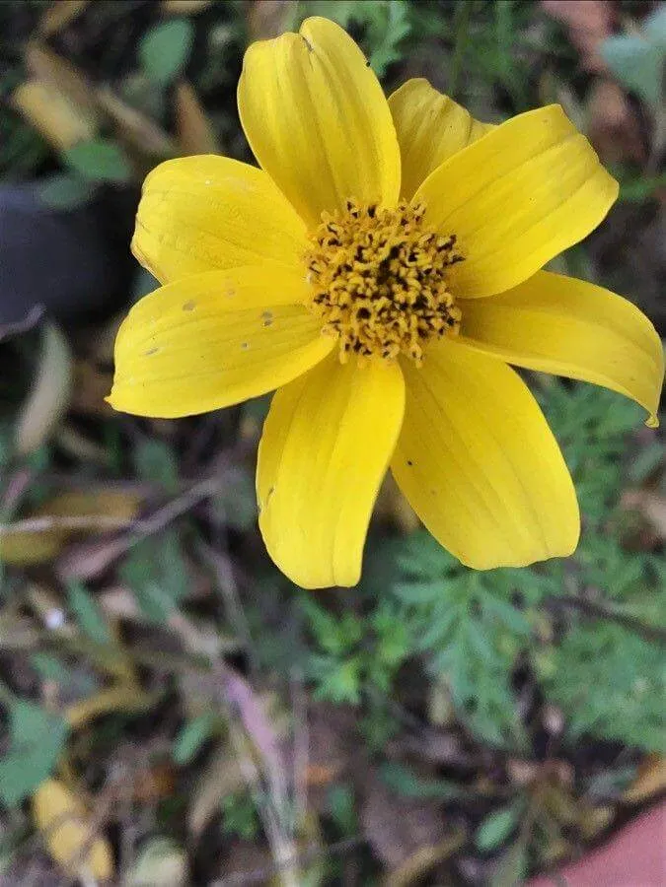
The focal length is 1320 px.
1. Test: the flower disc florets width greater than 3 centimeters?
Nope
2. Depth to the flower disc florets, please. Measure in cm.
12.3
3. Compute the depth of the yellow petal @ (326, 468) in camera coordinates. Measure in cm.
12.1
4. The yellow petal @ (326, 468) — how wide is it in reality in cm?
1.1
